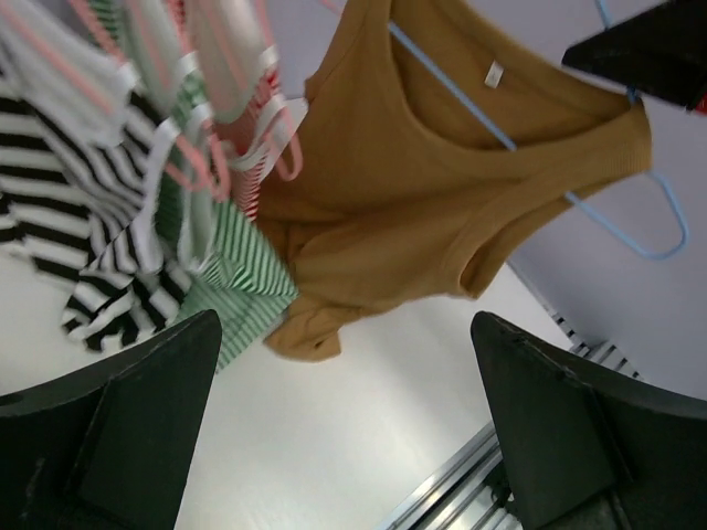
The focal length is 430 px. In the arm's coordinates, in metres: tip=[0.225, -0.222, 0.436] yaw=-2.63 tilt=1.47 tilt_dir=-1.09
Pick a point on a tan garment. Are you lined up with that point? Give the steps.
Tan garment: at (409, 207)
Where the gripper would land if lowered straight down: (225, 487)
Offset right in the image: about 0.118 m
Offset up in the image: about 0.237 m
Image right, in the arm's axes = (cos(yaw), sin(yaw)) = (cos(-2.63), sin(-2.63)) = (-0.872, -0.490)
Image up, in the arm's axes = (-sin(yaw), cos(yaw)) = (0.490, -0.872)
Move = offset right * image right + offset up * image up = 0.118 * (-0.872, -0.490) + 0.237 * (0.490, -0.872) = (0.013, -0.264) m
Target = tip + move = (0.225, -0.222) + (0.013, -0.264) = (0.238, -0.486) m
Distance to move = sqrt(0.013^2 + (-0.264)^2) = 0.264 m
Lined up (within 0.02 m)? 0.264 >= 0.02, so no
